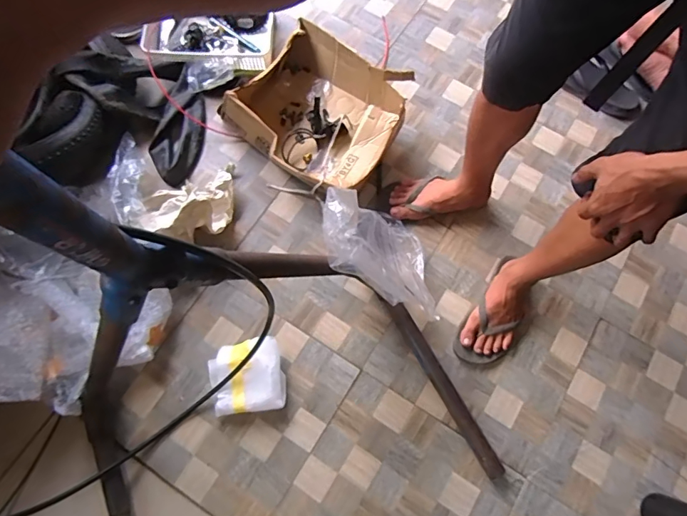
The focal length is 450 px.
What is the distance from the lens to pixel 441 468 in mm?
920

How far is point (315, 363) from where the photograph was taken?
98.3 centimetres

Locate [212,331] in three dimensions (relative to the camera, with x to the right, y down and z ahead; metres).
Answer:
(-0.291, 0.162, 1.001)

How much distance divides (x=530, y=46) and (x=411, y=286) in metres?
0.433

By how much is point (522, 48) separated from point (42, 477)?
1152 millimetres

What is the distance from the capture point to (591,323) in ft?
3.342

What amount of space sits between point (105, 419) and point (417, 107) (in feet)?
3.398

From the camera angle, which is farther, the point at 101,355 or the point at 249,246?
the point at 249,246

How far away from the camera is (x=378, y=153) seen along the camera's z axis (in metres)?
1.012

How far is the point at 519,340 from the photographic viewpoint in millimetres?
1004

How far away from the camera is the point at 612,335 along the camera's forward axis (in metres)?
1.010

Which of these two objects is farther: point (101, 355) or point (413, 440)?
point (413, 440)

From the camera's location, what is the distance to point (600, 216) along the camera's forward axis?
598 millimetres

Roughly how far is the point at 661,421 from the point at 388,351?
591 millimetres

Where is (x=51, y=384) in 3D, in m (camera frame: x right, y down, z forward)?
(-0.574, 0.249, 0.888)

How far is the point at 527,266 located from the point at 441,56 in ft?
2.229

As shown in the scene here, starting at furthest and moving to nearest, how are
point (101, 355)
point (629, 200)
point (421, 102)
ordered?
point (421, 102) > point (101, 355) > point (629, 200)

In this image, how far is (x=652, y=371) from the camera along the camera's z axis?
3.252 feet

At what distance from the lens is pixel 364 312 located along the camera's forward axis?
1026 mm

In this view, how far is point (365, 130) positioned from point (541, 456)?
78.9 centimetres

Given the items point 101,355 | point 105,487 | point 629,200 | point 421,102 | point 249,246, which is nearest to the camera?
point 629,200

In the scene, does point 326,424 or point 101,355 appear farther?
point 326,424

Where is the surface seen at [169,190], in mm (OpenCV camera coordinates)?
(-418, -162, 1085)
